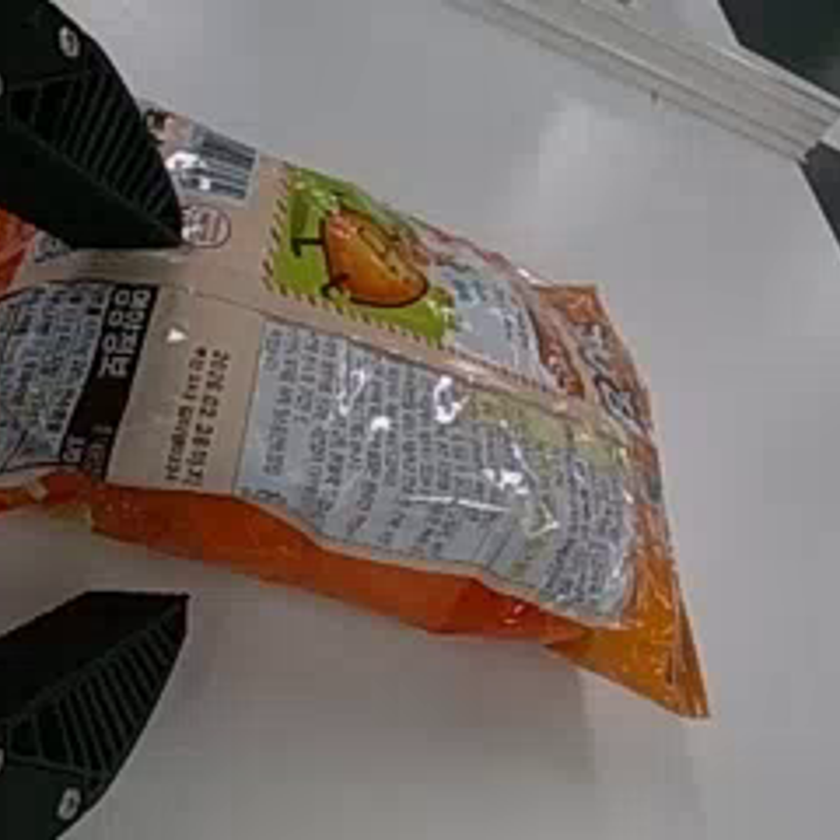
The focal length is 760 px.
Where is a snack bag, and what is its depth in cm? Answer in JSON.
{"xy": [309, 400], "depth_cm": 17.8}
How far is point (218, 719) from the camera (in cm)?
19.2
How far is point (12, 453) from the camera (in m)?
0.166
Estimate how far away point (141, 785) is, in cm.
17.7
